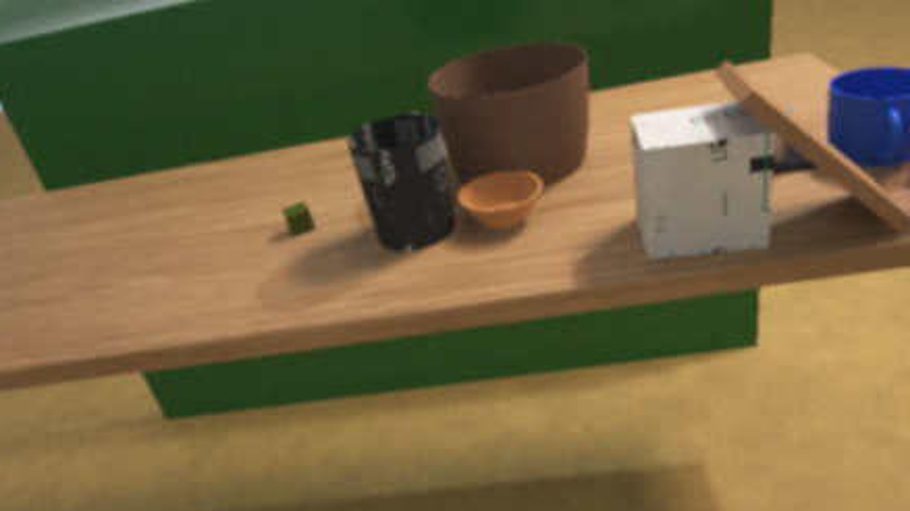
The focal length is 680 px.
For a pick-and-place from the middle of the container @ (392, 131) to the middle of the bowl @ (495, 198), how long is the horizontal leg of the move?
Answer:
10.6 cm
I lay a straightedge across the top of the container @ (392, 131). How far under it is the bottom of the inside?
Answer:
12.2 cm
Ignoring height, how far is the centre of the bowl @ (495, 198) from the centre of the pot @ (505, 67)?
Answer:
15.0 cm
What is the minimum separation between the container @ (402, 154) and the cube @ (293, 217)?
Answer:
9.4 cm
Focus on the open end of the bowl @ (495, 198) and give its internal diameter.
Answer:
9.1 cm
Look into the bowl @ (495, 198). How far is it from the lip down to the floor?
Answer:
3.1 cm
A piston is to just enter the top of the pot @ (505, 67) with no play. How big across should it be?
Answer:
19.8 cm
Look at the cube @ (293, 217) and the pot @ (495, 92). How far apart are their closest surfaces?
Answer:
19.5 cm
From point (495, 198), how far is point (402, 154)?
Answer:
16.0 cm
